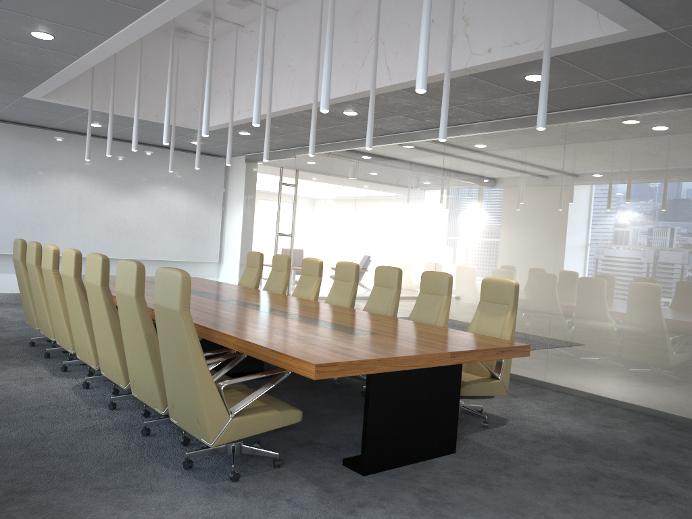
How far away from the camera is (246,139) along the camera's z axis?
11524mm

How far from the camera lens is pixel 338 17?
7.66m

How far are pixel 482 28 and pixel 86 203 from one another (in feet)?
30.7

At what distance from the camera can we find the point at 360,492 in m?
4.00

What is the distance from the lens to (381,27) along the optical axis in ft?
23.0

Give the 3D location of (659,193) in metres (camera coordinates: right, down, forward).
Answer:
(3.46, -0.73, 6.61)

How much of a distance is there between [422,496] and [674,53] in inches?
169

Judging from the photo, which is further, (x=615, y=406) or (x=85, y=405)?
(x=615, y=406)

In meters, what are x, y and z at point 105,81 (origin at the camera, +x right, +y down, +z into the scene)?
(-3.83, -2.84, 9.54)

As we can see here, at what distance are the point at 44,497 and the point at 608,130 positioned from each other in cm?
671

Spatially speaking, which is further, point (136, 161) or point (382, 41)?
point (136, 161)

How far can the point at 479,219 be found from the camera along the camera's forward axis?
27.9 ft

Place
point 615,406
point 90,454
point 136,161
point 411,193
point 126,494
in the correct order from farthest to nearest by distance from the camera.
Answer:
point 136,161 → point 411,193 → point 615,406 → point 90,454 → point 126,494

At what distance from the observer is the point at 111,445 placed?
4534 mm

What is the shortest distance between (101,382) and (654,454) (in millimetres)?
5394

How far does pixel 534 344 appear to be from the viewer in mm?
7747

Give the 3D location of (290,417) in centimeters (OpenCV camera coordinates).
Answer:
(-39, 112, 424)

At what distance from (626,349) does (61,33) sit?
6.88 meters

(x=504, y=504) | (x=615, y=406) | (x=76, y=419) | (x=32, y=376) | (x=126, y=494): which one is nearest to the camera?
(x=126, y=494)

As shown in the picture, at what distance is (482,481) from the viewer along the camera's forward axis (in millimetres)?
4342

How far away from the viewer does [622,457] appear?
5.09 m

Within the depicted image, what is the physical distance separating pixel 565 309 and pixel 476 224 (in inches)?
71.1

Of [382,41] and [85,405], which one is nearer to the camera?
[85,405]
